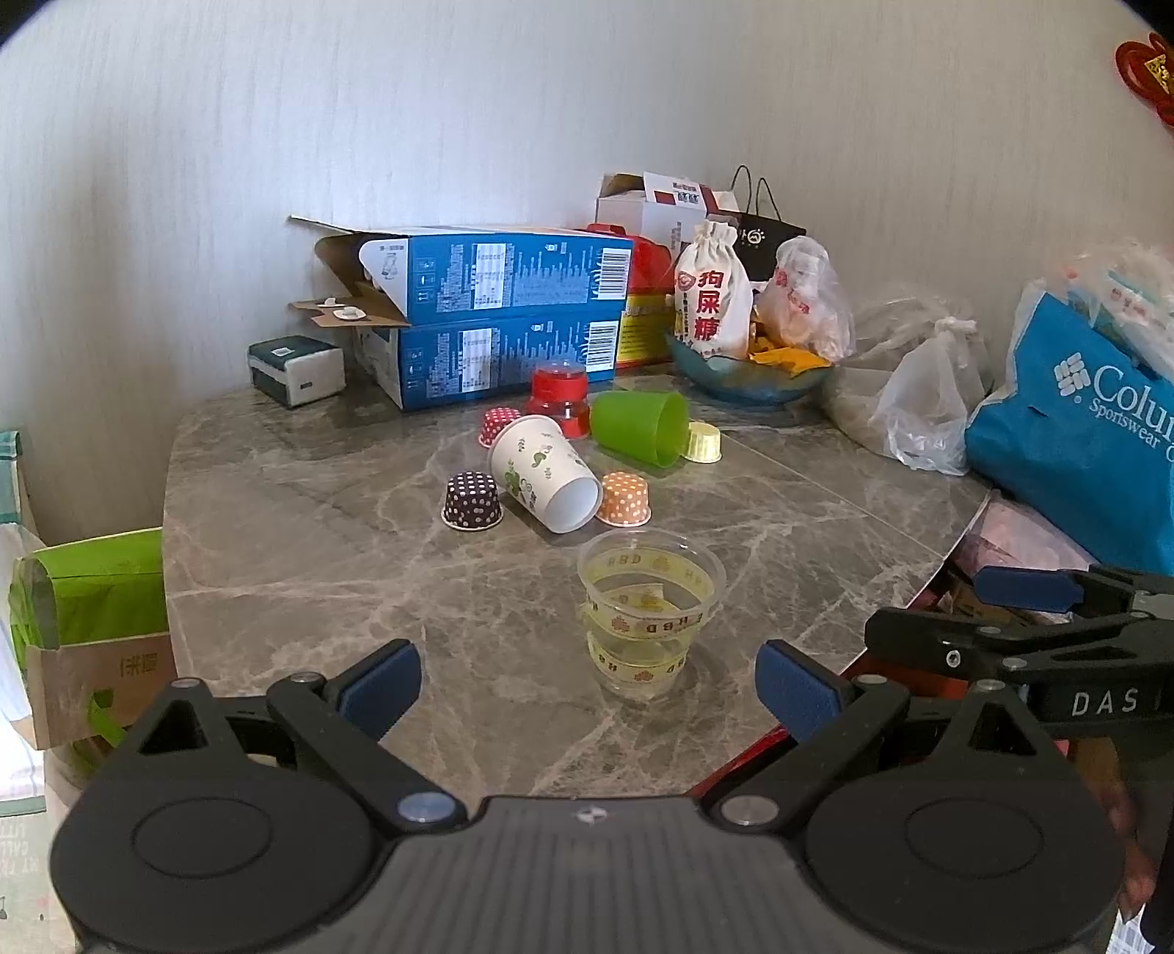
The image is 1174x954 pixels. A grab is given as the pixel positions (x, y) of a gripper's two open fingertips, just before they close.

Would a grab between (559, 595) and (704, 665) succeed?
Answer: Yes

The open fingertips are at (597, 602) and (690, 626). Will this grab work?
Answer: No

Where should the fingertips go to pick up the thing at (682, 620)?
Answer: [[562, 602], [721, 633]]

